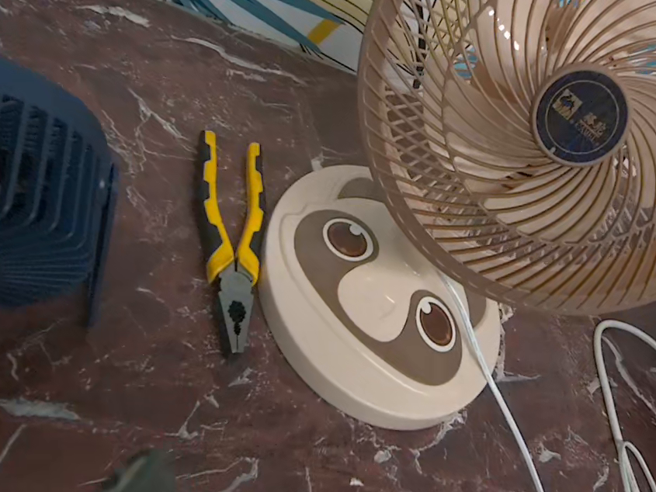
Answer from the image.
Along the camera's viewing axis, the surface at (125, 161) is 15.9 inches out.
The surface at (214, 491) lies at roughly 12.7 inches from the camera.
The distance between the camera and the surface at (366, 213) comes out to 17.4 inches.
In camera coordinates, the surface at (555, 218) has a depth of 11.9 inches.
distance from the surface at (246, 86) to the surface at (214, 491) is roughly 12.8 inches
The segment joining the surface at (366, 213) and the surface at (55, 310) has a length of 8.6 inches.
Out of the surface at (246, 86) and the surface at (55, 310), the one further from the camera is the surface at (246, 86).
